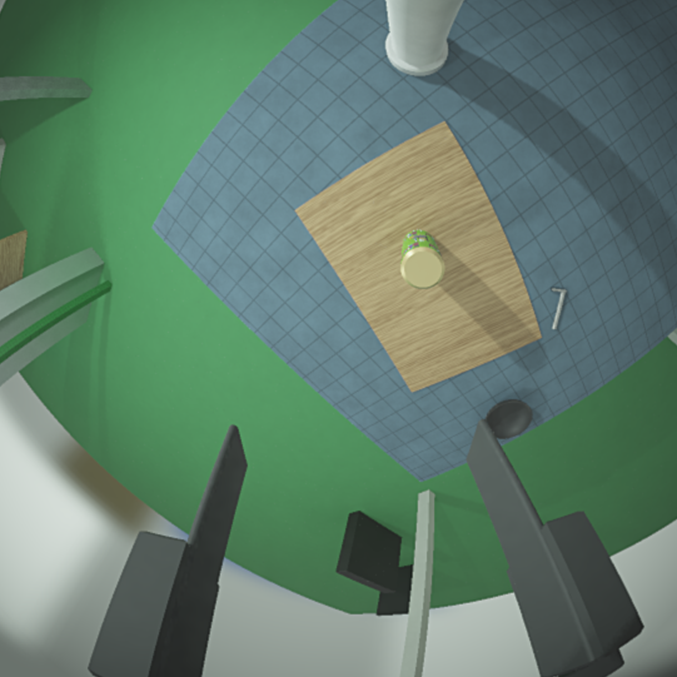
How far back from the lens is the can at (421, 260) in centimetres? Return JSON.
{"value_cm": 35.3}
How far is the bowl at (509, 418) to the can at (421, 260) in centimetres? Return JSON.
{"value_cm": 44.8}
Say the depth of the bowl at (509, 418). Measure in centimetres. Return JSON.
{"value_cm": 59.3}
Estimate the distance from the camera to the hex key at (561, 302). Measure in centimetres. Return JSON.
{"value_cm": 45.2}
depth of point (194, 419)
Measure in centimetres. Return JSON.
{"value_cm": 195.1}
